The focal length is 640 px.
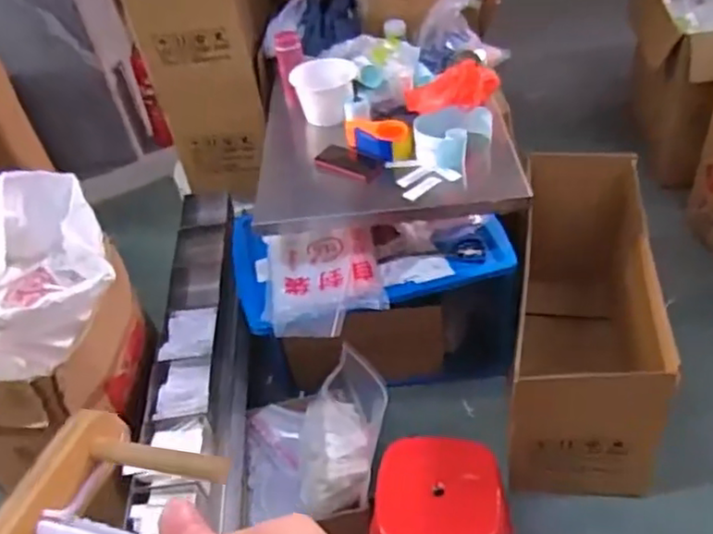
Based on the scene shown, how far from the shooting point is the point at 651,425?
1285 mm

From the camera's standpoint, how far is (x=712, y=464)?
4.765 ft

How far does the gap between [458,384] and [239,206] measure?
84.3 cm

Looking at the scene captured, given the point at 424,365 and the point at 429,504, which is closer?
the point at 429,504

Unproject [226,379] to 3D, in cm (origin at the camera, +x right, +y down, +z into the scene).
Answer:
(-29.1, 25.2, 142.0)

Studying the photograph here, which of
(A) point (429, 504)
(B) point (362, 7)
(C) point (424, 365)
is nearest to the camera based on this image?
(A) point (429, 504)

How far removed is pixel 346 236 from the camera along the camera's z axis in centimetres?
153.3

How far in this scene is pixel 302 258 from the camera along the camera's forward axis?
1.488 meters

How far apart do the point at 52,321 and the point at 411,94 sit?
3.081 ft

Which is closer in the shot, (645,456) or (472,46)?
(645,456)

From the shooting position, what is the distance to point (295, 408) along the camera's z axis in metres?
1.597

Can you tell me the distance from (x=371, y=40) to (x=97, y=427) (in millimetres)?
1571

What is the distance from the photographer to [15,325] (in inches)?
45.25

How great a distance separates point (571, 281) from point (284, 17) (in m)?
1.176

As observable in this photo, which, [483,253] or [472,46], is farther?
[472,46]

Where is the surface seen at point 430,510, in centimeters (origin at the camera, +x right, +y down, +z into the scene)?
(14.3, 47.1, 121.5)

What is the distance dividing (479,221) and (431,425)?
55.3 centimetres

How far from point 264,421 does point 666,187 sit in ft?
5.192

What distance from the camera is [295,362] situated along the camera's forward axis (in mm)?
1625

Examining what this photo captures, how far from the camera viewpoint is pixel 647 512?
1287mm

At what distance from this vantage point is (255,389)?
1.703 m

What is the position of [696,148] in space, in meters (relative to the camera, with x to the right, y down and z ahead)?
(1.073, -0.373, 1.997)

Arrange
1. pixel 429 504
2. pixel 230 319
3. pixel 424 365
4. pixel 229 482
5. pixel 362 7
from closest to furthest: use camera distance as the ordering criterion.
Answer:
pixel 429 504
pixel 229 482
pixel 230 319
pixel 424 365
pixel 362 7
